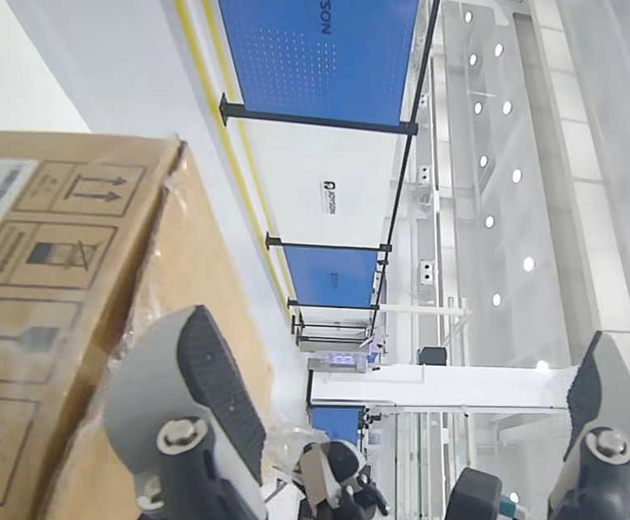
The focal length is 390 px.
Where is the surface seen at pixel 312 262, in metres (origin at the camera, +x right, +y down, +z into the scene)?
(-0.017, 0.027, 4.070)

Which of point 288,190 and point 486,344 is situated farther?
point 486,344

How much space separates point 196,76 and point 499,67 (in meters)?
9.470

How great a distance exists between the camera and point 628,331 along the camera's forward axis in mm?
5530

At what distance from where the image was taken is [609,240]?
6.116 meters

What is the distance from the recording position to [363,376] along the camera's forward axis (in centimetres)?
673.1

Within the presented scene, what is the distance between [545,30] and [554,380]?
721.0 centimetres

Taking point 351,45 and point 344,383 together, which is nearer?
point 351,45

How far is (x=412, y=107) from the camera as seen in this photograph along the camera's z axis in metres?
2.389

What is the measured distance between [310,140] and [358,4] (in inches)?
35.20

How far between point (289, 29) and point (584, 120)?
7.503 metres

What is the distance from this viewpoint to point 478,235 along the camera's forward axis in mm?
9081

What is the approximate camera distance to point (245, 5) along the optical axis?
206.0cm

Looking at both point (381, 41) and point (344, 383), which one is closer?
point (381, 41)

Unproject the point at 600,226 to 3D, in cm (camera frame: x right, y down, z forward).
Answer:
(504.9, -70.1, 622.4)

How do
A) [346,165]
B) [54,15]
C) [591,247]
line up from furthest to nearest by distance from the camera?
[591,247] > [346,165] > [54,15]

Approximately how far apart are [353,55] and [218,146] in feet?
2.970

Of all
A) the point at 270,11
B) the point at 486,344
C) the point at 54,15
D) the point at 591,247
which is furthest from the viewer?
the point at 486,344

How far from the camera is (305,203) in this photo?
10.760ft

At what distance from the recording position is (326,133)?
2.642 metres

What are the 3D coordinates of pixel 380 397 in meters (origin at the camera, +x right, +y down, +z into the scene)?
(1.103, 2.390, 6.548)

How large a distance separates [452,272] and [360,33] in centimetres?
746.4

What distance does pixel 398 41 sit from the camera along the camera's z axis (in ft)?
6.753
